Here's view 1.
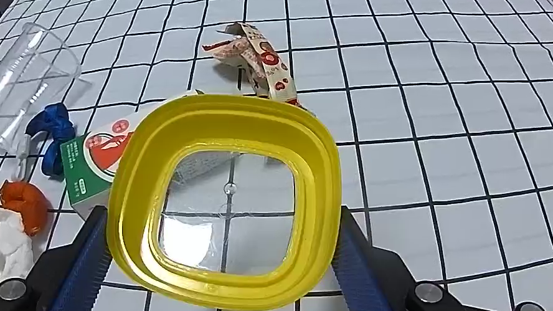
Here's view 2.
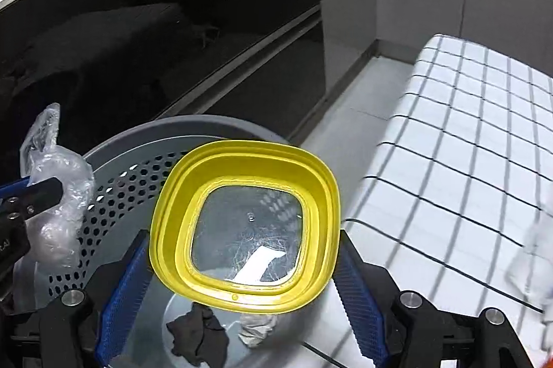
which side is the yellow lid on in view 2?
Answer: Left.
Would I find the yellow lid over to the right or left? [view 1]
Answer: Left.
